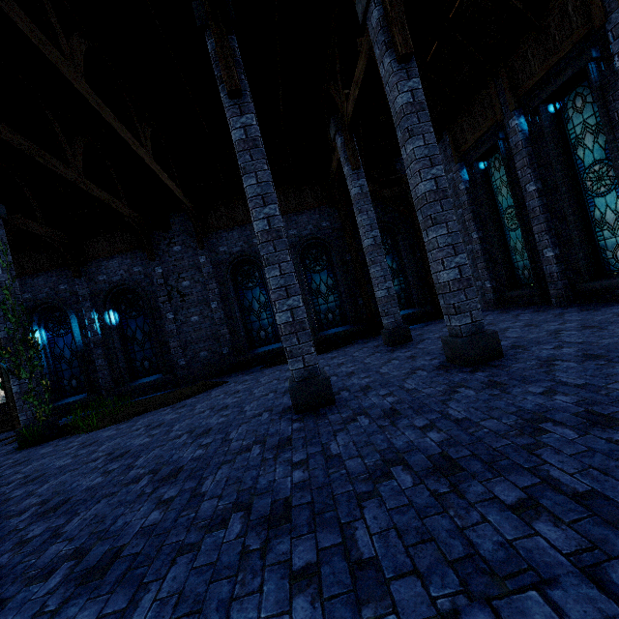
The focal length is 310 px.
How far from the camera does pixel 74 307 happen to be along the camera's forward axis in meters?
12.5

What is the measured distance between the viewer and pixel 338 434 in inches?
156

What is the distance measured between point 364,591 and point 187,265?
1279 centimetres

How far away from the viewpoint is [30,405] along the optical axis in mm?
8711

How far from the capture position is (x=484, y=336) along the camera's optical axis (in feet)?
17.6

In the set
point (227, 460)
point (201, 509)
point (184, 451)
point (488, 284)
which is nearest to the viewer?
point (201, 509)

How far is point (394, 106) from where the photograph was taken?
579 cm

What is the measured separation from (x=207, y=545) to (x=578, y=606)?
2.36 metres

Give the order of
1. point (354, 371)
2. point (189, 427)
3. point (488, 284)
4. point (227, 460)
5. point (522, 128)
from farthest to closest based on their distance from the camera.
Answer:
point (488, 284), point (522, 128), point (354, 371), point (189, 427), point (227, 460)

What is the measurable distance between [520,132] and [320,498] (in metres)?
10.8

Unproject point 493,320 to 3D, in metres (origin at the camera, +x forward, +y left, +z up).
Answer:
(9.41, -5.60, -0.34)

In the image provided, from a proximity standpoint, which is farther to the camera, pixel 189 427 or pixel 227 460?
pixel 189 427

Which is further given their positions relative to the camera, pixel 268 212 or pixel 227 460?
pixel 268 212

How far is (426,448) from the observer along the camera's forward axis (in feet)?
10.1

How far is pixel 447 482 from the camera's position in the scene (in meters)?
2.49

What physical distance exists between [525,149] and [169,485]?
11447mm

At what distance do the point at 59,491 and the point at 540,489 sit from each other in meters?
5.86

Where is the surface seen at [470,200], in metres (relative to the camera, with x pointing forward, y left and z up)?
(11.77, -6.13, 4.14)

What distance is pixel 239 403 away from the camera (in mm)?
7062

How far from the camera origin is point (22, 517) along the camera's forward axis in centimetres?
389

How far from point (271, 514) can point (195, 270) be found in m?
11.6

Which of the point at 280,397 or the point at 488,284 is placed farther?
the point at 488,284

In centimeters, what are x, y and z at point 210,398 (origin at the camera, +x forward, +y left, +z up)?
(852, 273, -246)
